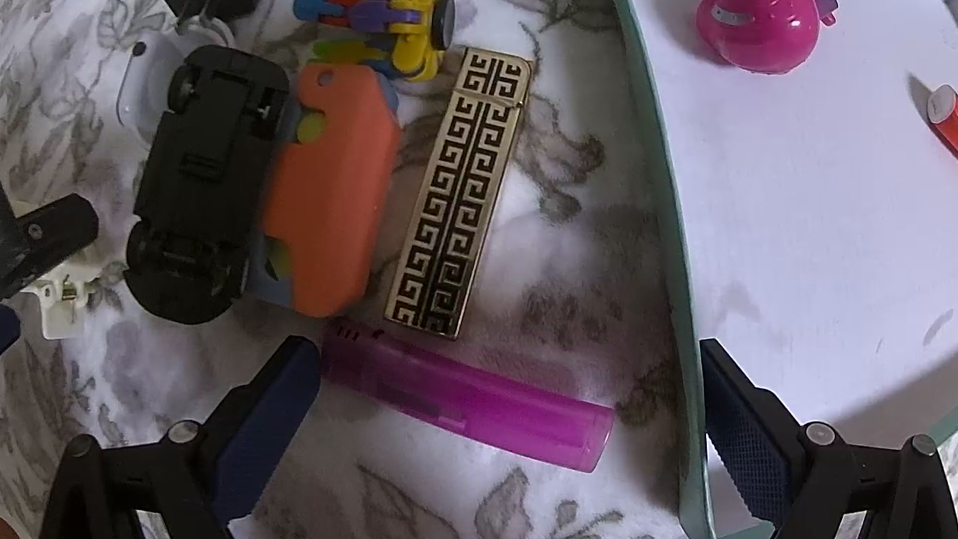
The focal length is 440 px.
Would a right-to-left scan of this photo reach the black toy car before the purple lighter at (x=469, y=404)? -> No.
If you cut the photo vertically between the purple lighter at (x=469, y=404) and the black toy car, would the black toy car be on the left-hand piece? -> Yes.
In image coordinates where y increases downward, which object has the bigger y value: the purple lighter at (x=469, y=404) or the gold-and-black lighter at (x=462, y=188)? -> The purple lighter.
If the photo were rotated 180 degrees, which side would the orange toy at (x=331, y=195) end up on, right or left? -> Right.
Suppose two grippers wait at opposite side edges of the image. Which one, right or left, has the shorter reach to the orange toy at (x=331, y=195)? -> Left.
